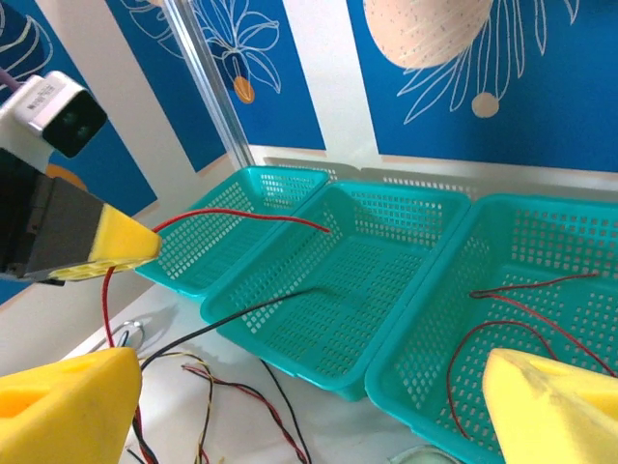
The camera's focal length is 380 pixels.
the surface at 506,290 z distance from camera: 51.8 cm
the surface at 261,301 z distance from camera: 59.2 cm
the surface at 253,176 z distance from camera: 86.8 cm
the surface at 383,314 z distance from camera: 54.8 cm
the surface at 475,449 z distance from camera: 29.0 cm
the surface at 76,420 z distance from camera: 7.1 cm
